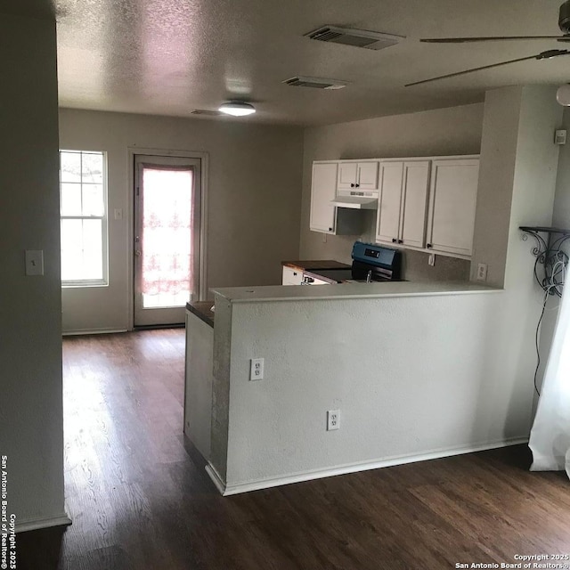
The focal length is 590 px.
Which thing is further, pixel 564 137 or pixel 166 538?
pixel 564 137

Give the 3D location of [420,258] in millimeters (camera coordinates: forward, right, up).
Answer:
(5223, 1198, 232)

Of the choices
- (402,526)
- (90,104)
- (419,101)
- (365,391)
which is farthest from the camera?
(90,104)

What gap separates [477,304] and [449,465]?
1069 millimetres

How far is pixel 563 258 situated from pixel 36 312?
3.24 meters

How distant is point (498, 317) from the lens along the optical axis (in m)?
3.99

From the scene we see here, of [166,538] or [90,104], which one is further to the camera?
[90,104]

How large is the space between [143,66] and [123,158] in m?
3.05

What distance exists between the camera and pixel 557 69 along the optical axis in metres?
3.26

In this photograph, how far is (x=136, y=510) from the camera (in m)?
3.15

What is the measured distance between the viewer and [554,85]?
3.73 meters

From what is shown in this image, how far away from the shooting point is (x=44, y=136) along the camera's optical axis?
2713mm

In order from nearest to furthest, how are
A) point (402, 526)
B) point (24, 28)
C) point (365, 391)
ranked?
point (24, 28) → point (402, 526) → point (365, 391)

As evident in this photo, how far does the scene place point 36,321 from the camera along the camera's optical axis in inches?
111

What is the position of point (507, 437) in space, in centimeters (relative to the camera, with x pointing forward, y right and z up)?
(421, 158, -109)

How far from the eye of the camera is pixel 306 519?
3.15 m

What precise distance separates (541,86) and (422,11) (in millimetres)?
1819

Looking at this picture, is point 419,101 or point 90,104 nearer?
point 419,101

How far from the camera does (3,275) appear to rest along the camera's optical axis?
2727mm

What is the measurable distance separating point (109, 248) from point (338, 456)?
13.2 feet

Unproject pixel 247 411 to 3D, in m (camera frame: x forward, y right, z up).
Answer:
(3.36, -0.21, -0.72)

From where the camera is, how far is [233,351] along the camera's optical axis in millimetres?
3271

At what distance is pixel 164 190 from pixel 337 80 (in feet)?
11.3
